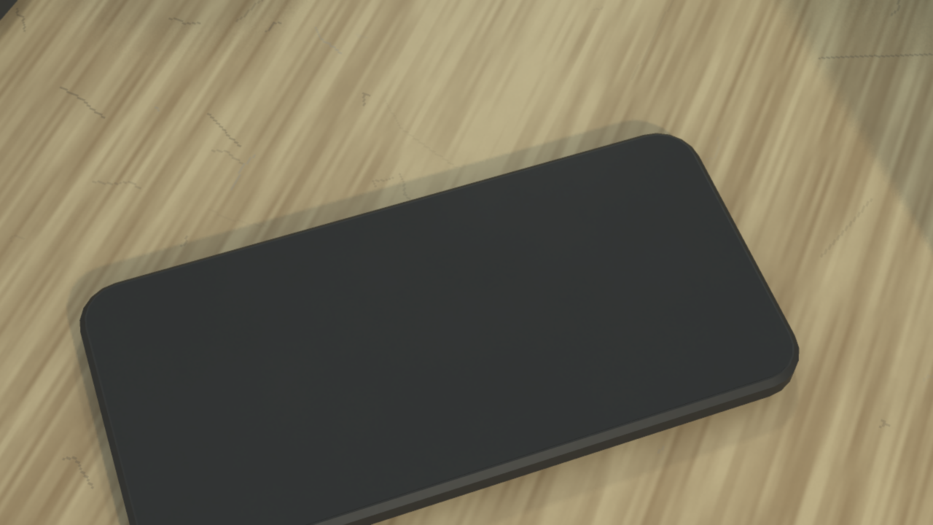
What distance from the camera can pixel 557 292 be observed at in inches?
14.67

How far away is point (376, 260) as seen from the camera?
377 millimetres

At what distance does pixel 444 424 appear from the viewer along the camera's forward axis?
35.3cm

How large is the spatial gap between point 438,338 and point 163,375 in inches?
2.55

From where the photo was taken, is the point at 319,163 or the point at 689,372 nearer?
the point at 689,372

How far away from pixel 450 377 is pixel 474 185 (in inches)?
2.16

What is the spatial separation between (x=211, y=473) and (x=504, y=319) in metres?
0.078

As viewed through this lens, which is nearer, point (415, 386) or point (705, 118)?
point (415, 386)

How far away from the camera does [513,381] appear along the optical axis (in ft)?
1.180

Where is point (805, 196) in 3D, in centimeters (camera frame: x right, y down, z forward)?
(8.8, -1.7, 39.9)

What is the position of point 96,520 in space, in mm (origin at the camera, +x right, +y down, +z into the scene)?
(-84, 58, 348)

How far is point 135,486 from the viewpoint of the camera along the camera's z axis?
1.127 ft

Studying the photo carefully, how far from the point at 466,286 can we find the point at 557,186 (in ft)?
0.124

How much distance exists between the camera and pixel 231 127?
0.407 m

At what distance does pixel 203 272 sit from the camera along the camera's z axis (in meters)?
0.374

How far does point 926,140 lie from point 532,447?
143mm

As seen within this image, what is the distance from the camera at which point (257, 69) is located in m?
0.418

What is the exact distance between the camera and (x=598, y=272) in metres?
0.376

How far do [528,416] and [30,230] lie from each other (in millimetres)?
136

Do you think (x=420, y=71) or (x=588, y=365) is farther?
(x=420, y=71)

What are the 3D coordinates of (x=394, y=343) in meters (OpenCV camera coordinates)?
(-0.017, 0.019, 0.364)
